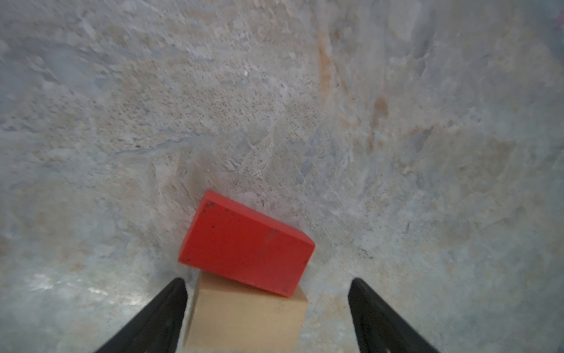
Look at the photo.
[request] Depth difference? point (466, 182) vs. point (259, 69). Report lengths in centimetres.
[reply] 5.5
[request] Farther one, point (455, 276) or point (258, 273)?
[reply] point (455, 276)
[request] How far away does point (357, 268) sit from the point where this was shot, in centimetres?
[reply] 13.5
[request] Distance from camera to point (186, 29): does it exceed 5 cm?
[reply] yep
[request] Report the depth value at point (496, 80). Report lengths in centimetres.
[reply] 14.3
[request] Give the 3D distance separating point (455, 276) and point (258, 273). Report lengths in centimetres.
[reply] 17.7
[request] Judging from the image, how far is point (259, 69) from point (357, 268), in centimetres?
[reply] 13.1
